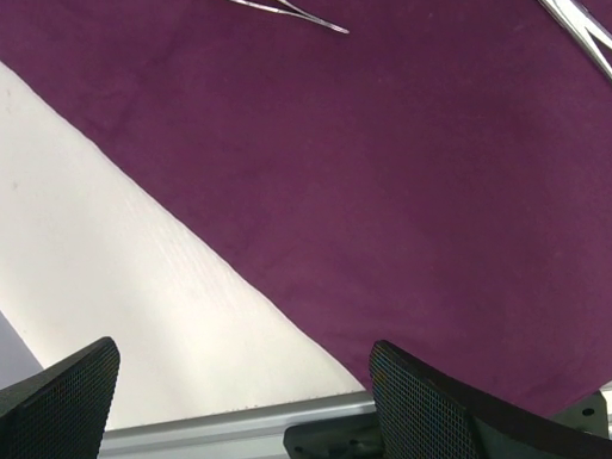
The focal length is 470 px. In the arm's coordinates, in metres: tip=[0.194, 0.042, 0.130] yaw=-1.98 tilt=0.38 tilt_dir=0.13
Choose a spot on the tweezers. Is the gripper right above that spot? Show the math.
Tweezers: pixel (308, 17)
Going straight down, the gripper lands at: (289, 212)
Gap right in the image ≈ 0.004 m
Gap up in the image ≈ 0.091 m
Image right, in the arm's axes = (cos(yaw), sin(yaw)) = (cos(-1.98), sin(-1.98)) = (-0.398, -0.917)
Image up, in the arm's axes = (-sin(yaw), cos(yaw)) = (0.917, -0.398)
Move = gap right × image right + gap up × image up = 0.004 × (-0.398, -0.917) + 0.091 × (0.917, -0.398) = (0.082, -0.040) m
New position = tip + move = (0.194, 0.042) + (0.082, -0.040) = (0.276, 0.002) m
Length of the move = √(0.082² + (-0.040)²) = 0.091 m
Lined up (within 0.02 m)? 0.091 ≥ 0.02, so no
